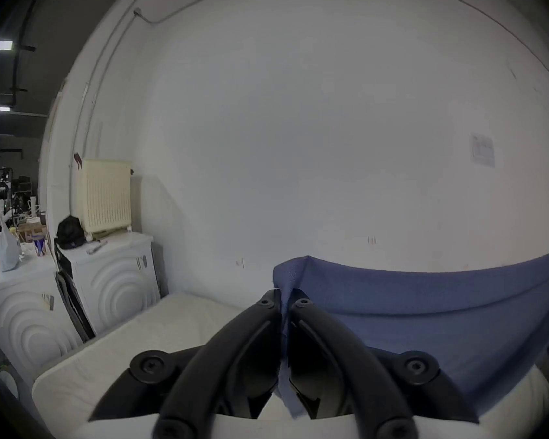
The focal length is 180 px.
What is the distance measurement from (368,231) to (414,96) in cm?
71.2

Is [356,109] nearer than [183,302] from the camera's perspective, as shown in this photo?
Yes

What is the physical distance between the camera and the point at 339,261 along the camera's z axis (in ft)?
2.681

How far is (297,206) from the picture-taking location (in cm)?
84.0

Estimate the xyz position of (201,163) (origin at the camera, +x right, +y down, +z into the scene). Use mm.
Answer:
(-411, -309, 959)

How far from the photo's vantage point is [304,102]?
75.4 cm

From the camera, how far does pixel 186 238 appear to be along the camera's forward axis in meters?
1.066

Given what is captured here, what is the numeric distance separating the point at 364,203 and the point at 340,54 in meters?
0.785

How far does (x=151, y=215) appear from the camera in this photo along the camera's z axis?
1.151 meters

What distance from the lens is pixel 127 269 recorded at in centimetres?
82.3

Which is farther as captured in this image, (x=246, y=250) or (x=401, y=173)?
(x=246, y=250)

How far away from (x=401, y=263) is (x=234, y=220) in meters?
0.865

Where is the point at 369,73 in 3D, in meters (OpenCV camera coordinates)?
(0.458, -0.709, 0.631)

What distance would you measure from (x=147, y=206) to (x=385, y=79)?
1.675m

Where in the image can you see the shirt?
(442, 318)

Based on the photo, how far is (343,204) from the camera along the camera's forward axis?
0.778 meters

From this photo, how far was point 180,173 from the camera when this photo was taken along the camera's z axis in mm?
1017
